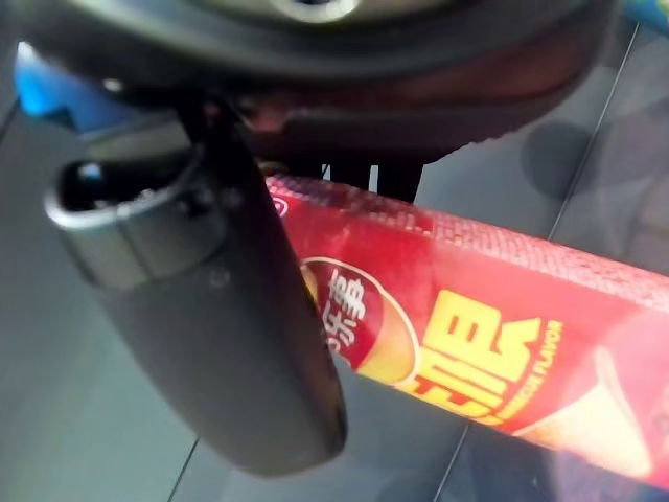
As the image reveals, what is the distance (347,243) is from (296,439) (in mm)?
49

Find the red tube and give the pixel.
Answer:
(491, 345)

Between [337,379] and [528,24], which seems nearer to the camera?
[528,24]

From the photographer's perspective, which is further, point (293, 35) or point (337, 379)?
point (337, 379)

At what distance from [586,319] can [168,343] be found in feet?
0.293

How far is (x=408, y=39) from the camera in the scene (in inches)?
1.57

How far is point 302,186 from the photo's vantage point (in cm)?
9.4

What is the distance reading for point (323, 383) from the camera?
0.074m

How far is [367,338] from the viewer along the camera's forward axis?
0.268 ft

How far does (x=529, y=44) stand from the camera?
0.140 ft

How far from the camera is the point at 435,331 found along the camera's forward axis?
0.254ft

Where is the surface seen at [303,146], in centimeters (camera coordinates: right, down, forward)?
(-0.6, -2.3, 6.2)

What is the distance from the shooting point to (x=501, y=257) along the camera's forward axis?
0.079 m

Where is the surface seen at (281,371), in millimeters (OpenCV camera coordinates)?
(-11, 23, 65)

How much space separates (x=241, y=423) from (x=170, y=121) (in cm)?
6.0

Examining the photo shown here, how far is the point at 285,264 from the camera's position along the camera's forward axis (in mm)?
63

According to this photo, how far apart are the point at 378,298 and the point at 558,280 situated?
4.3 centimetres
